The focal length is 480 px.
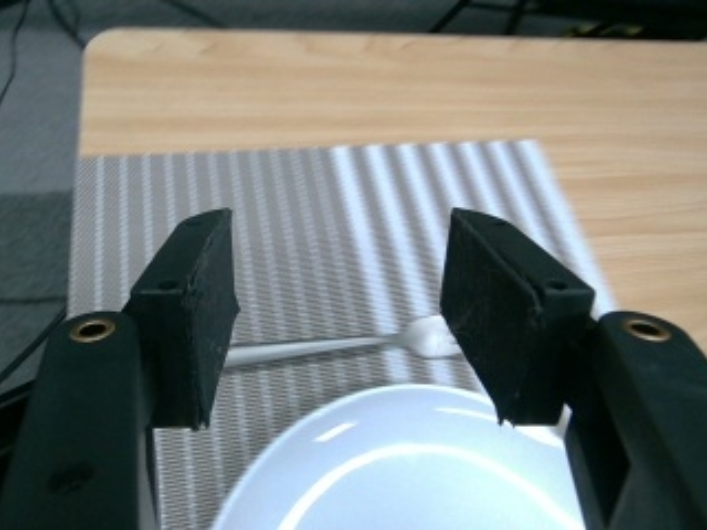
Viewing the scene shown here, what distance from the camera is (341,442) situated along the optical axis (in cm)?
21.8

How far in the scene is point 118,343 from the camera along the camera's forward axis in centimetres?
6.8

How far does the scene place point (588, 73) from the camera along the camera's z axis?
405 mm

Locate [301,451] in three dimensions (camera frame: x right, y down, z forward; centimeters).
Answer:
(-2.3, 8.2, 20.8)

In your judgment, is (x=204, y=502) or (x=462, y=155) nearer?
(x=204, y=502)

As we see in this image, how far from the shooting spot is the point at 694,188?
36.7 cm

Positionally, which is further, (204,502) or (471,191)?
(471,191)

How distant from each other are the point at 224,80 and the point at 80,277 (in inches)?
6.38

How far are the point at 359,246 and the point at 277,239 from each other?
1.86 inches

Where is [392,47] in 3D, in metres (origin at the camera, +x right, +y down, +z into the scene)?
(0.029, -0.165, 0.366)

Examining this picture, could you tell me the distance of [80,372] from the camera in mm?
62

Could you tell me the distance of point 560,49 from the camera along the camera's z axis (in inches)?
16.21

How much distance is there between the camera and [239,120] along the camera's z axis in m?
0.301

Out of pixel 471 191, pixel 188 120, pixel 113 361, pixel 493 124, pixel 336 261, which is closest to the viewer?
pixel 113 361

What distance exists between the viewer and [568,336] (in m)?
0.081

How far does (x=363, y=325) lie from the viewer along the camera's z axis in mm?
256

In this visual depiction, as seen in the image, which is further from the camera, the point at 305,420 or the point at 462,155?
the point at 462,155

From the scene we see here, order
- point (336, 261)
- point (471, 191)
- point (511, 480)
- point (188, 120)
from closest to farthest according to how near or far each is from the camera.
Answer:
point (511, 480), point (336, 261), point (188, 120), point (471, 191)

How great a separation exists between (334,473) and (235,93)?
9.40 inches

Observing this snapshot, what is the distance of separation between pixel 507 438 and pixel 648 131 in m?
0.284

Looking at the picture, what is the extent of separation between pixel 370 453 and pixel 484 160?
208 millimetres

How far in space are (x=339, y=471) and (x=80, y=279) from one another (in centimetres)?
15.9

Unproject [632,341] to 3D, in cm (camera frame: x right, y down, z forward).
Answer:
(4.0, 1.1, 7.3)
